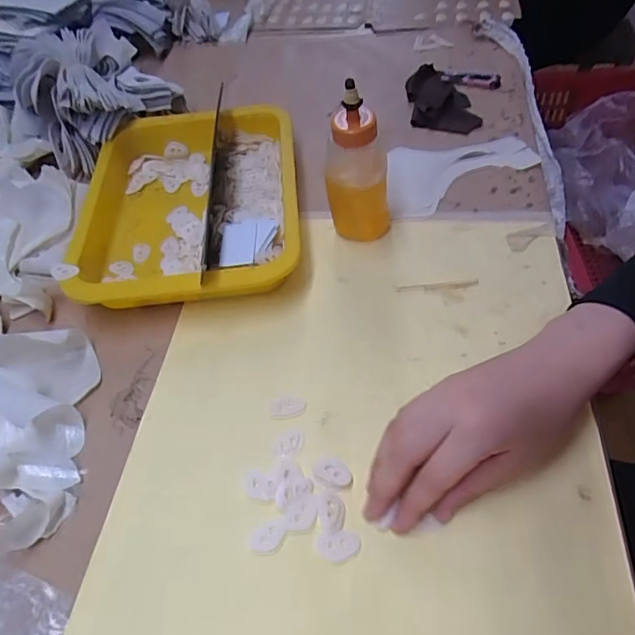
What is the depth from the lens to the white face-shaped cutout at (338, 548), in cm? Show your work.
Edges: (316, 546), (360, 546)
Real size parallel to the image plane ≈ 2.7 cm
Size in the image = 360 - 316 = 44 px
Focal length ≈ 510 px
Distance from the camera = focal length × real size / size in the image = 510 × 2.7 / 44 = 31.3 cm
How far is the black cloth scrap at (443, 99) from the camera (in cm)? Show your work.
Edges: (410, 119), (482, 119)
Real size parallel to the image plane ≈ 8.2 cm
Size in the image = 482 - 410 = 72 px
Distance from the camera = focal length × real size / size in the image = 510 × 8.2 / 72 = 58.1 cm
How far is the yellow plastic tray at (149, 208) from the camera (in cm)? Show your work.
Edges: (66, 252), (300, 250)
Real size parallel to the image plane ≈ 22.3 cm
Size in the image = √((300 - 66)² + (252 - 250)²) = 234 px
Distance from the camera = focal length × real size / size in the image = 510 × 22.3 / 234 = 48.6 cm
